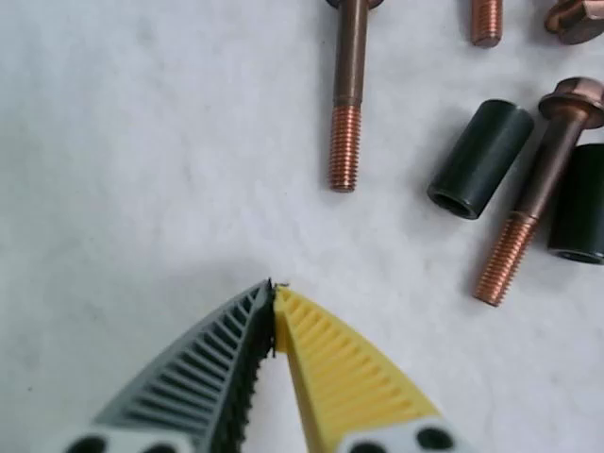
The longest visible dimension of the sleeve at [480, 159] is 0.037 m.
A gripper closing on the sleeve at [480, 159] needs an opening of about 0.018 m.
